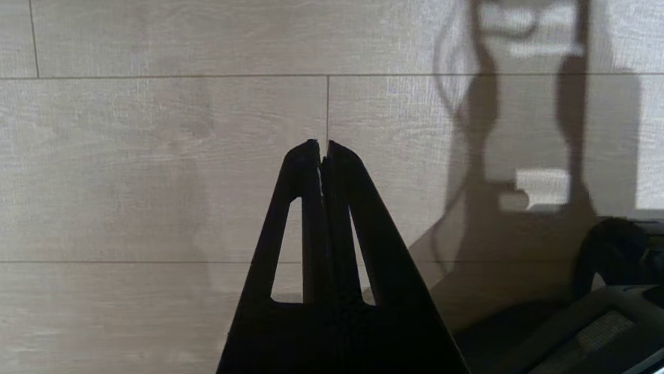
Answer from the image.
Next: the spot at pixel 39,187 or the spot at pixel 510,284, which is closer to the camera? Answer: the spot at pixel 39,187
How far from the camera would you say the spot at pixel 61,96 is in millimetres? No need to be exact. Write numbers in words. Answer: four hundred sixty millimetres
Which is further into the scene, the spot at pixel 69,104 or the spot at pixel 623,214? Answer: the spot at pixel 623,214
